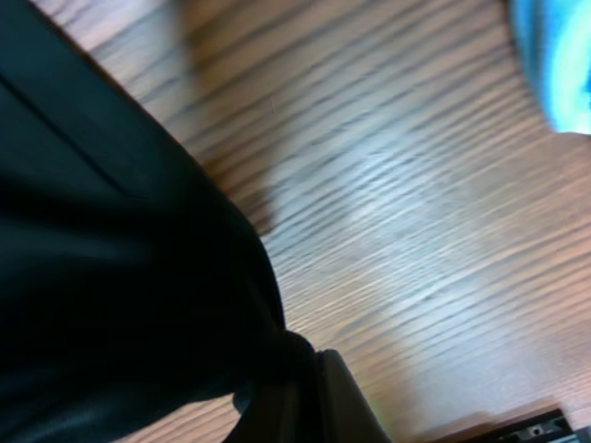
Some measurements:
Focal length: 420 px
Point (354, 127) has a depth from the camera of 139 millimeters.
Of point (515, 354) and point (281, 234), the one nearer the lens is point (281, 234).
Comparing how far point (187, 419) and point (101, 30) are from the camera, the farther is point (187, 419).
